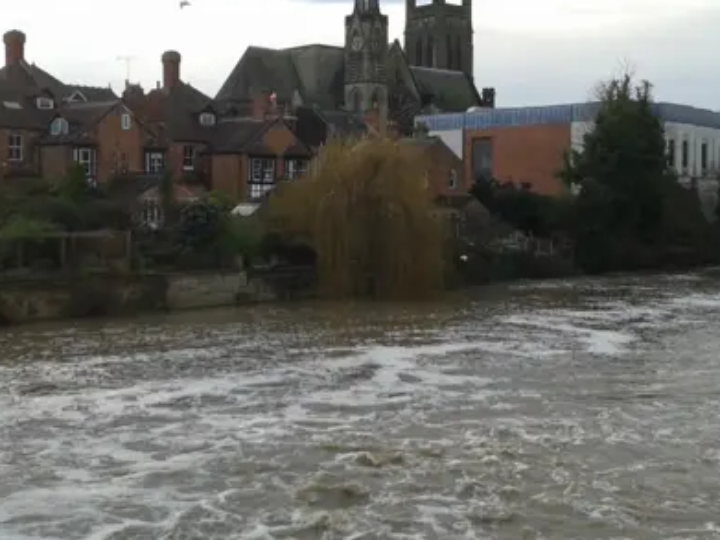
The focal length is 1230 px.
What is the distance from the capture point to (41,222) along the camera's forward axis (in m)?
37.1

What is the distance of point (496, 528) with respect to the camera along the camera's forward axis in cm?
1259

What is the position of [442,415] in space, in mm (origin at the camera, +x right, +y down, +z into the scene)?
(1264, 2225, 18941)

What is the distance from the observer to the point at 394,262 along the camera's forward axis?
130 ft

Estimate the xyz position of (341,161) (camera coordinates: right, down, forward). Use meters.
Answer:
(-0.60, -3.54, 40.03)

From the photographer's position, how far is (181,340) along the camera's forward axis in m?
29.7

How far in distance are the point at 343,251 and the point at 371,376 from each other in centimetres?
1683

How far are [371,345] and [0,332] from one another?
9.80 meters

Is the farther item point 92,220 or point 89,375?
point 92,220

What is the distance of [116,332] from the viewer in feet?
103

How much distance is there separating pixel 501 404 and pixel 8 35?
47.0 metres

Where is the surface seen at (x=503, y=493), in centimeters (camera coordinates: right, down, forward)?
(162, 251, 1400)

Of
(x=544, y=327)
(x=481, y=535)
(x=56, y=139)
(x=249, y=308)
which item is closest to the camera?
(x=481, y=535)

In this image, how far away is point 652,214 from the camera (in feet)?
189

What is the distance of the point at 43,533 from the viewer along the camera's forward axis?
40.1 ft

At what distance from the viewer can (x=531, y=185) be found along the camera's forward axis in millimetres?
66162

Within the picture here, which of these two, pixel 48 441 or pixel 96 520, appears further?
pixel 48 441

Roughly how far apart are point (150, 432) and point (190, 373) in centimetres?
604

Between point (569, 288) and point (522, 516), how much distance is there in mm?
33926

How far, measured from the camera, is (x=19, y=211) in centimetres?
3851

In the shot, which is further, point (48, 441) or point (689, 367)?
point (689, 367)

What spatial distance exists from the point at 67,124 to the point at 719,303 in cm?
2811

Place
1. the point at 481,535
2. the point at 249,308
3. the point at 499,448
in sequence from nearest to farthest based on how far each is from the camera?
the point at 481,535 < the point at 499,448 < the point at 249,308
